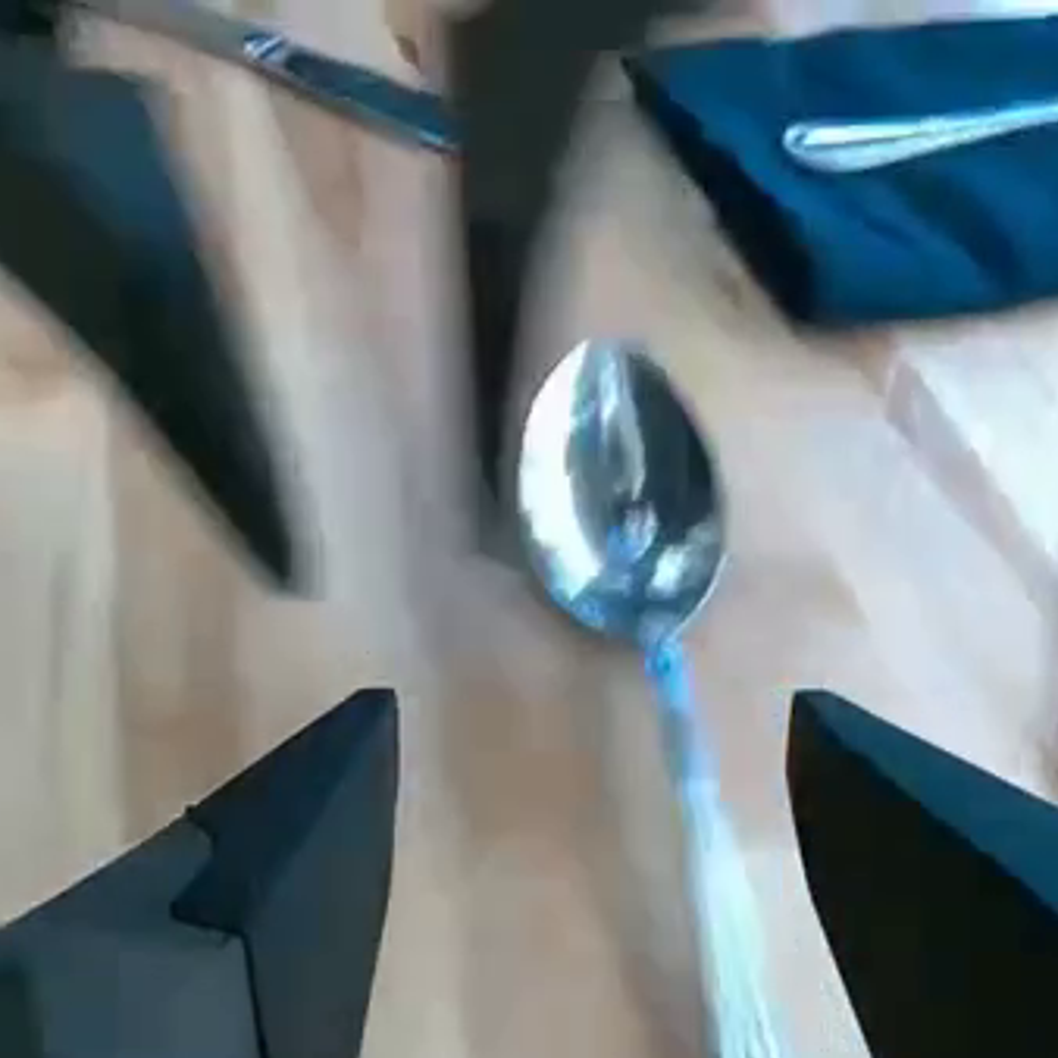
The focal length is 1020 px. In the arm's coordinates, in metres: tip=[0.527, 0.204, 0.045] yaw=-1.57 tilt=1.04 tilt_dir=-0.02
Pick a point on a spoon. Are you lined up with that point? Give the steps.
Spoon: pixel (633, 536)
Where the gripper would land if it went straight down: (576, 925)
Error right in the image ~ 0.011 m
Error up in the image ~ 0.062 m
Image right, in the arm's axes = (cos(yaw), sin(yaw)) = (cos(-1.57), sin(-1.57)) = (0.001, -1.000)
Image up, in the arm's axes = (-sin(yaw), cos(yaw)) = (1.000, 0.001)
Move = error right * image right + error up * image up = 0.011 * (0.001, -1.000) + 0.062 * (1.000, 0.001) = (0.062, -0.011) m
Goal = tip + move = (0.527, 0.204) + (0.062, -0.011) = (0.589, 0.193) m
Length of the move = sqrt(0.062**2 + (-0.011)**2) = 0.063 m
Lined up (within 0.02 m)? 0.063 >= 0.02, so no
